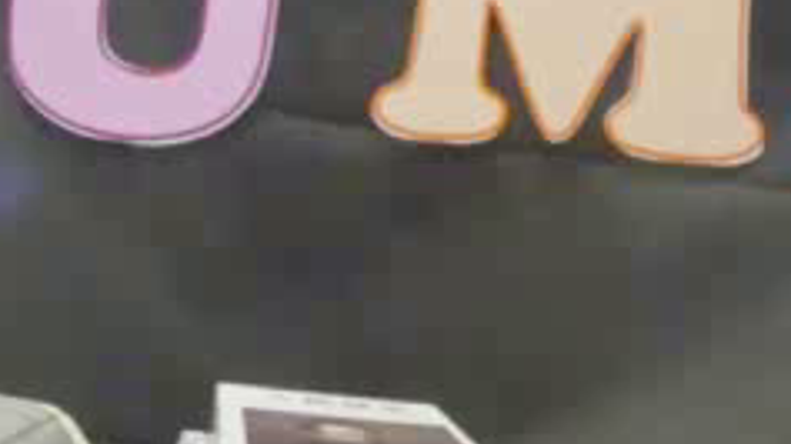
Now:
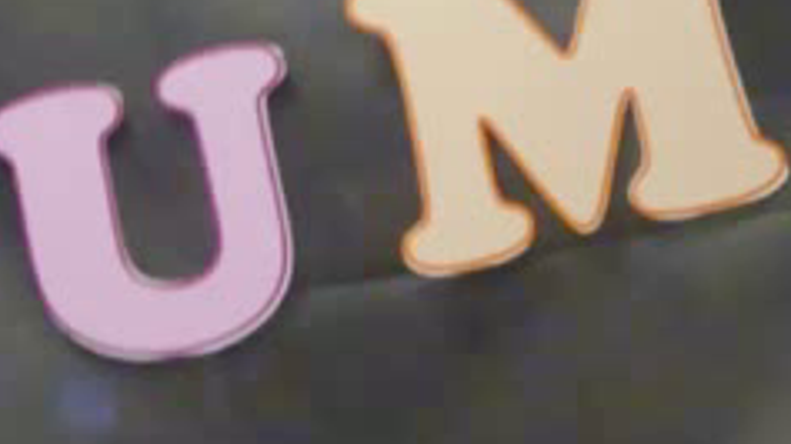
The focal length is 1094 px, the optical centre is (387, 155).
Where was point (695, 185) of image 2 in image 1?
[671, 132]
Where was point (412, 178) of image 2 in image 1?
[404, 36]
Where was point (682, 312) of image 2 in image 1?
[615, 250]
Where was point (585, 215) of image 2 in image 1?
[558, 125]
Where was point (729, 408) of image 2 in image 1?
[624, 355]
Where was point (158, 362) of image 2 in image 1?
[97, 141]
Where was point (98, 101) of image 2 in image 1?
out of view
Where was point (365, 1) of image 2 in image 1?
out of view
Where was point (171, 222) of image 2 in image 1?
[158, 8]
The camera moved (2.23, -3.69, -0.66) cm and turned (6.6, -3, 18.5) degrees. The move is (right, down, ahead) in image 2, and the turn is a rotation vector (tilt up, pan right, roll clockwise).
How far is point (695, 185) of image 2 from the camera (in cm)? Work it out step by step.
Match in image 1: (671, 132)
Lens distortion: too large to triangulate
Depth ≈ 100.7 cm
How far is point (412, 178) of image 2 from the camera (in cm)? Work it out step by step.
Match in image 1: (404, 36)
Lens distortion: too large to triangulate
Depth ≈ 103.1 cm
